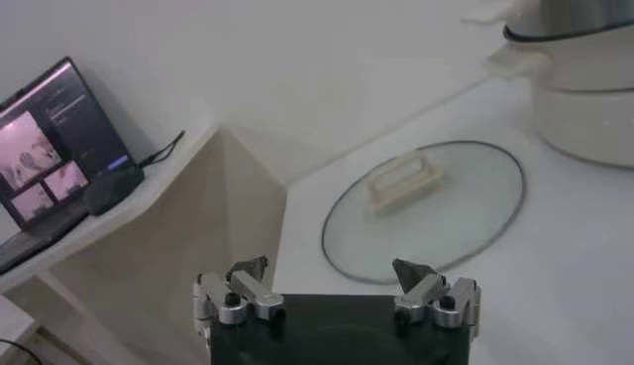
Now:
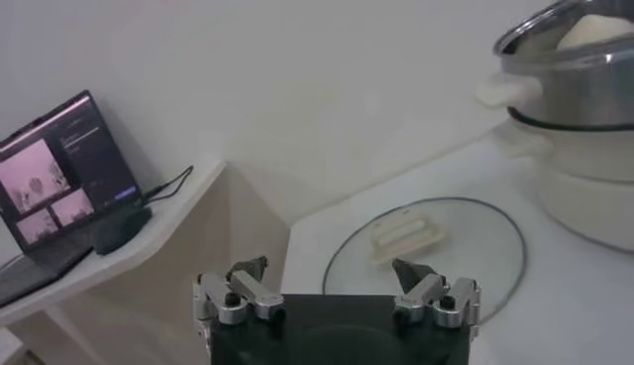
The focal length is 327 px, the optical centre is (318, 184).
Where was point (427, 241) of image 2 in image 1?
[424, 180]
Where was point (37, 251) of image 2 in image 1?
[34, 227]
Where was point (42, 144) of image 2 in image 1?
[27, 117]
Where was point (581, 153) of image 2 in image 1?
[582, 63]
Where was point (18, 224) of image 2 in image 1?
[13, 201]
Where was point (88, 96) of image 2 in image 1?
[70, 63]
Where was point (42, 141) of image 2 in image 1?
[27, 114]
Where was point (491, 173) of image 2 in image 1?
[489, 114]
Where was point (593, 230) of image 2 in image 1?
[594, 150]
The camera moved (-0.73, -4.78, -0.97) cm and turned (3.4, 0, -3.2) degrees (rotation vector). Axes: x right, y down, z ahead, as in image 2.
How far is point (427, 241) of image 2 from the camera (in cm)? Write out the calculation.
Match in image 1: (424, 180)
Lens distortion: small
Corrected for the turn = (424, 180) rotated by (-3.4, 0, 3.2) degrees = (424, 205)
Shift in y = 205 - 241 = -36 px
Pixels from centre = 205 - 184 = 21 px
Depth = (focal length × move down - pixels from centre × move ahead) / shift = (327 × (-4.78) - 21 × (-0.97)) / (-36) = (-1563.06 - (-20.37)) / (-36) = -1542.69 / (-36) = 42.9 cm
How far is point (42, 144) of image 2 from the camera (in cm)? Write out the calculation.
Match in image 1: (27, 117)
Lens distortion: small
Corrected for the turn = (27, 117) rotated by (-3.4, 0, 3.2) degrees = (34, 121)
Shift in y = 121 - 144 = -23 px
Pixels from centre = 121 - 184 = -63 px
Depth = (focal length × move down - pixels from centre × move ahead) / shift = (327 × (-4.78) - (-63) × (-0.97)) / (-23) = (-1563.06 - 61.11) / (-23) = -1624.17 / (-23) = 70.6 cm
